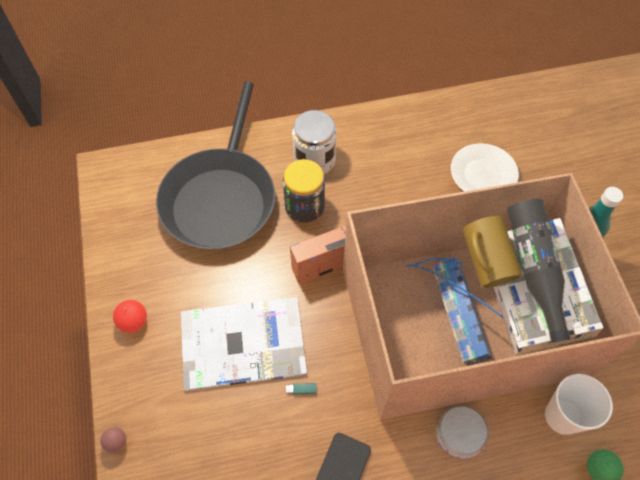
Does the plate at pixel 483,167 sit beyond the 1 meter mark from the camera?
yes
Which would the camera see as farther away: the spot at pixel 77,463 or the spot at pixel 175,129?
Of the spot at pixel 77,463 and the spot at pixel 175,129, the more remote from the camera is the spot at pixel 175,129.
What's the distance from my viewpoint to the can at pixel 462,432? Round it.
The can at pixel 462,432 sits 1.1 meters from the camera.
